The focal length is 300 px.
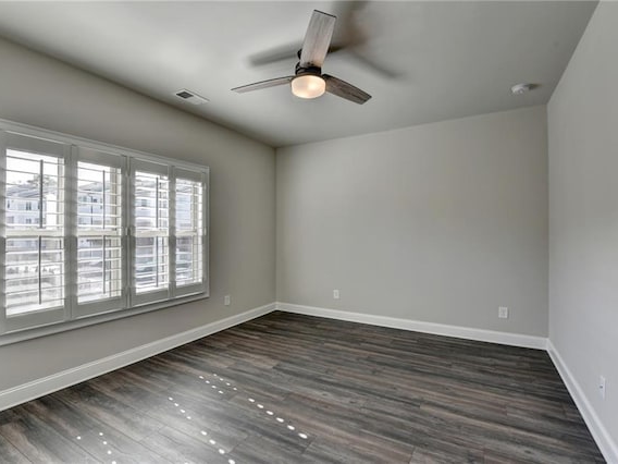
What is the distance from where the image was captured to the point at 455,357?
10.1 ft

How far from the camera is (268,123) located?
3.97 m

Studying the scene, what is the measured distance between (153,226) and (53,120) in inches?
46.9

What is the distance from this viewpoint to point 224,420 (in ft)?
7.09

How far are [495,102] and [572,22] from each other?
1312mm

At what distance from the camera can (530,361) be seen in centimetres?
295

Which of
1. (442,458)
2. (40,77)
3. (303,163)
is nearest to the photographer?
(442,458)

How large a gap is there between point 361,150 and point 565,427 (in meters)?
3.62

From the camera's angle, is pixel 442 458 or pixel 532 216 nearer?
pixel 442 458

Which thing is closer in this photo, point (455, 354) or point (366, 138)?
point (455, 354)

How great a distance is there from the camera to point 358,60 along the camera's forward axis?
2.50 metres

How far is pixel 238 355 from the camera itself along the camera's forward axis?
3289mm

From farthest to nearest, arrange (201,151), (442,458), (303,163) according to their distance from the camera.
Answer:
1. (303,163)
2. (201,151)
3. (442,458)

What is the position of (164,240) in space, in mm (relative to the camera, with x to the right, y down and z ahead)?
(-1590, 90, 3416)

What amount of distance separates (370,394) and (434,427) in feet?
1.83

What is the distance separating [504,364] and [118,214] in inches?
160

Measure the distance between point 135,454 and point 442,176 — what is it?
3951mm

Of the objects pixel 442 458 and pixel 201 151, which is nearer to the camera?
pixel 442 458

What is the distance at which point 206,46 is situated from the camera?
2.37 metres

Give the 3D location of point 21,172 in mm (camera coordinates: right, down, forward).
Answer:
(-2160, -448, 2376)

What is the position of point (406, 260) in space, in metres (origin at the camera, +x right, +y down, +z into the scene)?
(1.34, 0.39, 4.03)

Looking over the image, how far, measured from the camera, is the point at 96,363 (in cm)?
285

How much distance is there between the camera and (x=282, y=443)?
1912 millimetres
